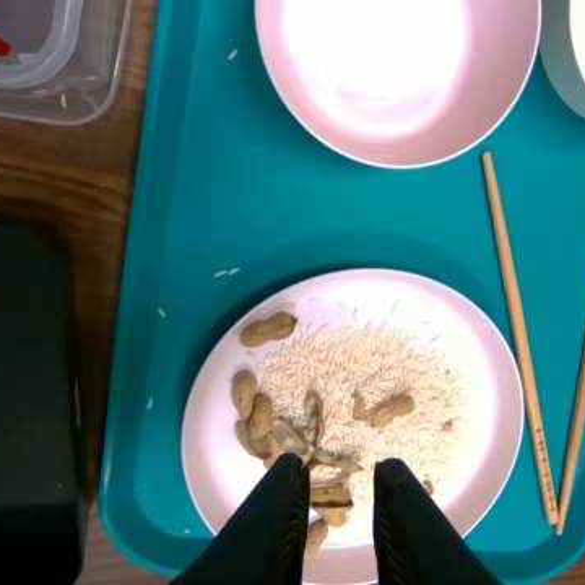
fingertips to the pink bowl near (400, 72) (cm) = 2.8 right, 5.6 up and 20.5 forward
the white plate near (353, 298) left/right from fingers (cm) = 0.6 right
the white plate near (353, 298) offset from fingertips along pointing direction (cm) = 17.8
